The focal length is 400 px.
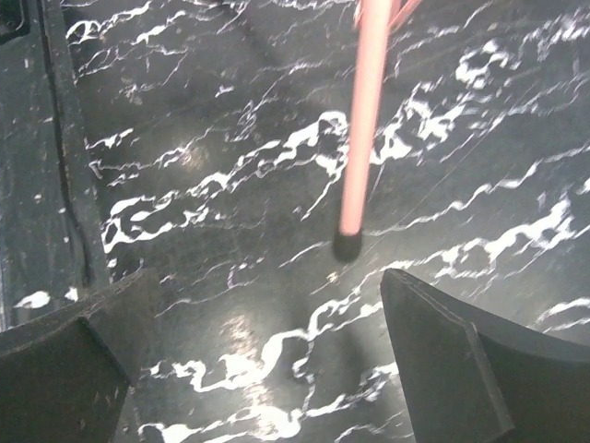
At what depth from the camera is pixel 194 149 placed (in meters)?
0.328

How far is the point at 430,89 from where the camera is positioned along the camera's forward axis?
12.44 inches

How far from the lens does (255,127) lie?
0.326m

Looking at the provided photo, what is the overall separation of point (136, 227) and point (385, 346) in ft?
0.683

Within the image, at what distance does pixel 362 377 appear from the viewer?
0.263 m

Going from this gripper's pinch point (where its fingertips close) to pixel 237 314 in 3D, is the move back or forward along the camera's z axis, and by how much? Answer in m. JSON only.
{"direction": "forward", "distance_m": 0.136}

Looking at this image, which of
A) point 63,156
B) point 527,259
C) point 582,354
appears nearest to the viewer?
point 582,354

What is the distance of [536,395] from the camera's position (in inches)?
2.51

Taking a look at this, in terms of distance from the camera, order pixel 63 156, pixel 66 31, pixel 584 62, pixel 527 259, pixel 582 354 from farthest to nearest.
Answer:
pixel 66 31
pixel 63 156
pixel 584 62
pixel 527 259
pixel 582 354

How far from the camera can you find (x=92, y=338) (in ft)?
0.304

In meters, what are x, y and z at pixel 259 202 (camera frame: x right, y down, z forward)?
(-0.028, -0.014, 0.307)

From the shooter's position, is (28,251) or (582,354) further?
(28,251)

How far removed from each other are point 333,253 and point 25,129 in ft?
1.014

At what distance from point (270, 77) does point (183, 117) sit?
0.081m

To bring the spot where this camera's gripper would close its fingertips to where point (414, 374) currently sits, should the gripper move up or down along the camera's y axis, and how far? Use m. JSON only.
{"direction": "down", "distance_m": 0.024}

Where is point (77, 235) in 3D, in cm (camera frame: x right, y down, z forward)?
(-18.1, 1.2, 32.3)

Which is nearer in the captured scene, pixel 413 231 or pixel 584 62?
pixel 413 231

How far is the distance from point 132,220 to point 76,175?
2.89 inches

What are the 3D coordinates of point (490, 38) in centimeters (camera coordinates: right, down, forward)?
(15.4, -14.4, 32.2)

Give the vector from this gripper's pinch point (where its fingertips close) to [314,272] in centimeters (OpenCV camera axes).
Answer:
(2.3, 1.6, 13.8)

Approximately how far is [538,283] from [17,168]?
1.409 feet

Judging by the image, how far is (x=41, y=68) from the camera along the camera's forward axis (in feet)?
1.247

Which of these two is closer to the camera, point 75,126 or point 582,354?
point 582,354

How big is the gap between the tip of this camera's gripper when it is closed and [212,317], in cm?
15.4

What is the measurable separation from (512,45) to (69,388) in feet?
1.193

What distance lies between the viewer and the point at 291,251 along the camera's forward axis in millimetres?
293

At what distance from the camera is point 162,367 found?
0.919 ft
